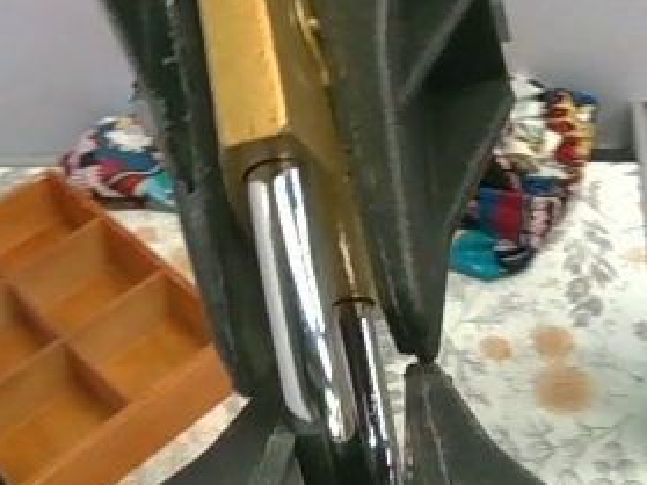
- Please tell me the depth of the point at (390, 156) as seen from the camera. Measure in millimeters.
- 135 mm
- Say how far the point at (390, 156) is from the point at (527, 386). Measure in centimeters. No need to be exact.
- 55 cm
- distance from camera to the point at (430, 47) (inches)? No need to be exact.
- 6 in
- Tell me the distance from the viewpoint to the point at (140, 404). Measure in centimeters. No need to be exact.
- 63 cm
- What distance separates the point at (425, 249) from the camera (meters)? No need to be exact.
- 0.14 m
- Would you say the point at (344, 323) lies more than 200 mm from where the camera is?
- No
